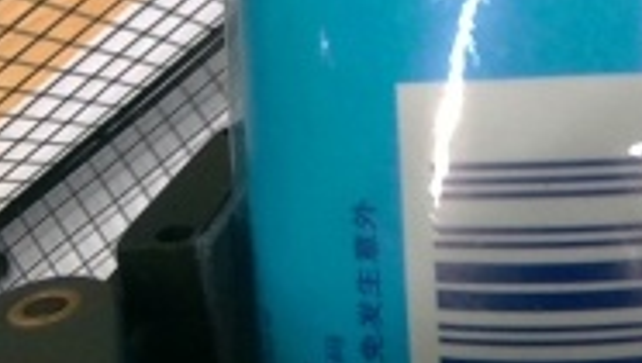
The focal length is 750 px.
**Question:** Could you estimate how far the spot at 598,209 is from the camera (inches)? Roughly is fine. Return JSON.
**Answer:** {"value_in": 2}

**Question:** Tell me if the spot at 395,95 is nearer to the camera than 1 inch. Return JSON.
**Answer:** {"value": false}

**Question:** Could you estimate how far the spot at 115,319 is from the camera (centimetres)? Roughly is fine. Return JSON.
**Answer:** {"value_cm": 8}

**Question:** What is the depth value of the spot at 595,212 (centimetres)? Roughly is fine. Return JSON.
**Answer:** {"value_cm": 6}

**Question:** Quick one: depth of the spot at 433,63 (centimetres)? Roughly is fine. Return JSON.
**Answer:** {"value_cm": 6}

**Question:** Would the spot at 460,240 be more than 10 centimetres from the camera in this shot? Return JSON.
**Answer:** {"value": false}

